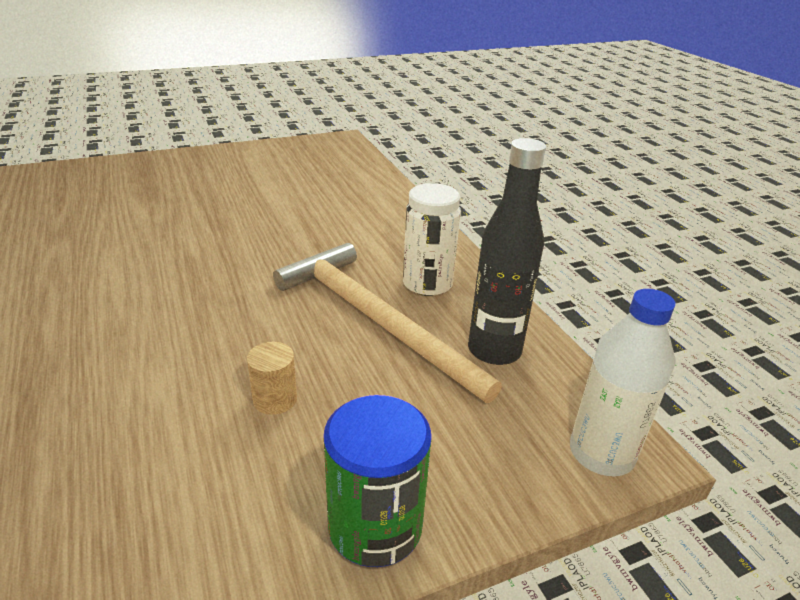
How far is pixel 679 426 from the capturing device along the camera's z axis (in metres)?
1.645

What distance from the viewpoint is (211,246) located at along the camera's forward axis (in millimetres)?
817

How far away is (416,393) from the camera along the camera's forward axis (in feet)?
1.963

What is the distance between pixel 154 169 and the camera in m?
1.018

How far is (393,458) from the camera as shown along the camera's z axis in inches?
15.38

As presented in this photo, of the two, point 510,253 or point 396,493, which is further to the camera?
point 510,253

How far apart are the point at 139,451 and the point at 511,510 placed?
323 millimetres

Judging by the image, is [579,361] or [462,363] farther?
[579,361]

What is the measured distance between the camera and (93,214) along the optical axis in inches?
34.60

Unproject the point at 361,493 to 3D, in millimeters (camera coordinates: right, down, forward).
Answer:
(-25, 127, 394)

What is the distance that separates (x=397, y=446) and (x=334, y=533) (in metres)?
0.098

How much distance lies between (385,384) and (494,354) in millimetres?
120

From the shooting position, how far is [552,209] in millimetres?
2721

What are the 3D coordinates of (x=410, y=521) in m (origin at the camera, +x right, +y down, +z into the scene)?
(0.007, 0.157, 0.426)

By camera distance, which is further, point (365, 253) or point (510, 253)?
point (365, 253)

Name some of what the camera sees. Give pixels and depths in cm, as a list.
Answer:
- bottle [509, 261]: 56.6 cm
- hammer [387, 317]: 66.3 cm

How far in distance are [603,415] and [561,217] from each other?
7.485 ft

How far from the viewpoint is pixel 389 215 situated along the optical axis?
913 mm
